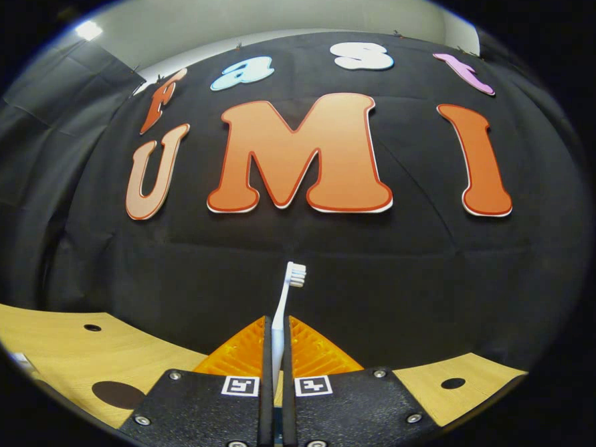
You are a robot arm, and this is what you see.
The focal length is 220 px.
The 3D distance between the black cloth wall at (413, 281) and the toothbrush at (279, 322) comes to 29.3 centimetres.
Comparing the toothbrush at (279, 322) and the black cloth wall at (413, 281), the more distant object is the black cloth wall.
Comparing pixel (350, 304) with pixel (247, 235), the nearer to the camera is pixel (350, 304).
The distance from pixel (269, 311) to pixel (398, 299) is 23.7 centimetres.
